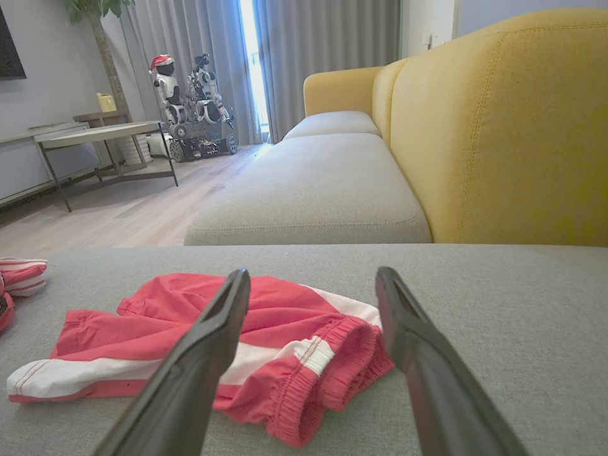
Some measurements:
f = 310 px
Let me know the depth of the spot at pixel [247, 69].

The spot at pixel [247, 69] lies at roughly 362 cm from the camera.

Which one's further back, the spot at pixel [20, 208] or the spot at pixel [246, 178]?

Between the spot at pixel [20, 208] and the spot at pixel [246, 178], the one lying at greater depth is the spot at pixel [20, 208].

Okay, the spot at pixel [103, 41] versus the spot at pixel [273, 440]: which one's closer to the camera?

Between the spot at pixel [103, 41] and the spot at pixel [273, 440], the one that comes first in depth is the spot at pixel [273, 440].

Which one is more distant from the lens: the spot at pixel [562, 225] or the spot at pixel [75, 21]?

For the spot at pixel [562, 225] versus the spot at pixel [75, 21], the deeper object is the spot at pixel [75, 21].

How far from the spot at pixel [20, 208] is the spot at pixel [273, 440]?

As the crow flies, the spot at pixel [273, 440] to the spot at pixel [20, 208] is 299 cm.

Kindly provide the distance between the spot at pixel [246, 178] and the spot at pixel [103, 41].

The Euclidean distance from the spot at pixel [246, 178] to the spot at pixel [103, 41] measures 320 cm.

